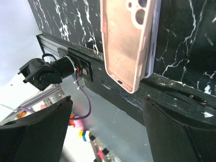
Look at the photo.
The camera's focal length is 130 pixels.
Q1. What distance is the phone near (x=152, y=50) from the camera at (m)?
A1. About 0.191 metres

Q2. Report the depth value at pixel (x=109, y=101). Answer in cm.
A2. About 38.8 centimetres

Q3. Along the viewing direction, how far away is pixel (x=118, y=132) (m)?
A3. About 0.450 metres

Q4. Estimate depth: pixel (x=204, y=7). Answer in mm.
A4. About 134 millimetres

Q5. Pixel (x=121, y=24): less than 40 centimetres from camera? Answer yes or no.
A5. Yes

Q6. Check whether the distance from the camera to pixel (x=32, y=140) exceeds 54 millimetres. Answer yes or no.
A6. Yes

